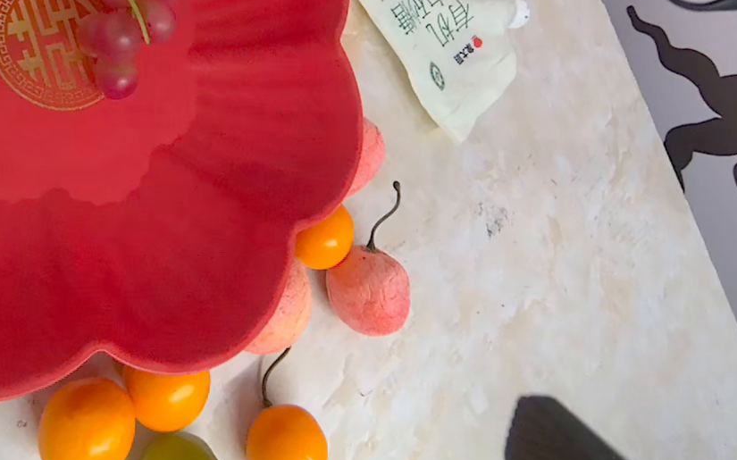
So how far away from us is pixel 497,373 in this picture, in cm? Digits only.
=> 40.3
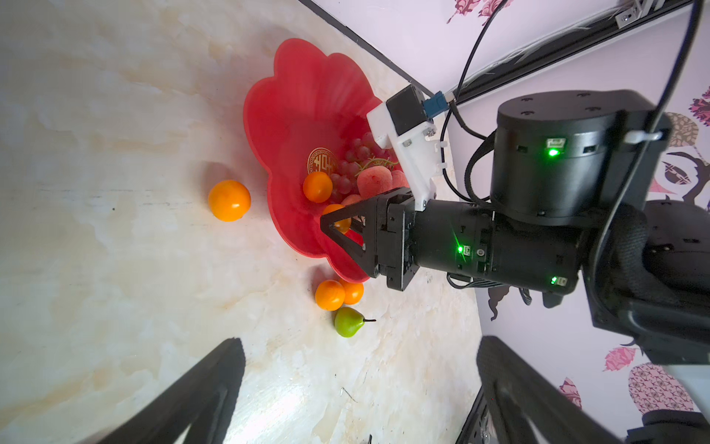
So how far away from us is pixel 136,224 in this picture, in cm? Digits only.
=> 17.4
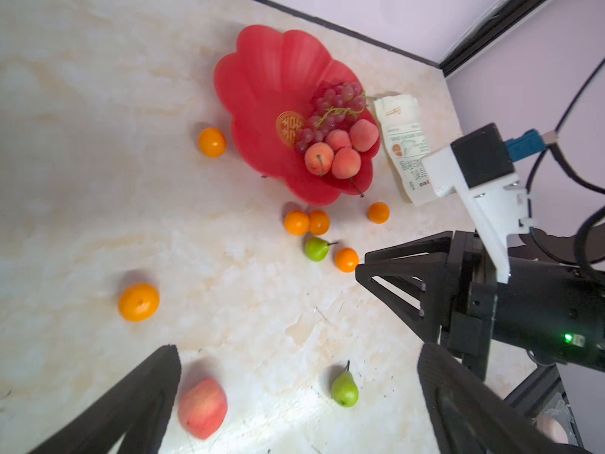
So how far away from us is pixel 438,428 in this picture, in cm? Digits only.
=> 8.7
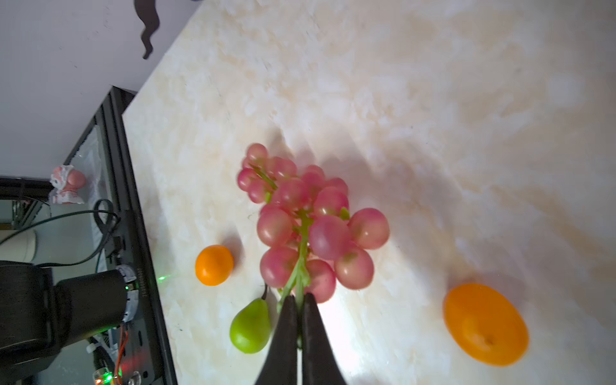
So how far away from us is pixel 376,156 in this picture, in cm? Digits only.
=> 15.6
